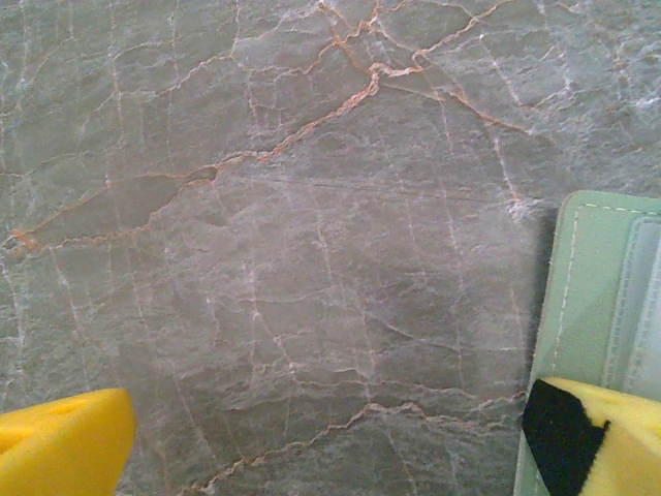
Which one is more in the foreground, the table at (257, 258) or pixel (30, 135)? I'd say the table at (257, 258).
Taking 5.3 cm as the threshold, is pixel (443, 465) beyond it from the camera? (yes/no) Yes.
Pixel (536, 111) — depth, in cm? Depth: 10 cm.
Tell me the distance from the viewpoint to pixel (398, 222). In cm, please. About 11 cm.
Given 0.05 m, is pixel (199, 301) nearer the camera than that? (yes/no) No.
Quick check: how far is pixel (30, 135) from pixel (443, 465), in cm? Straight line: 16 cm.
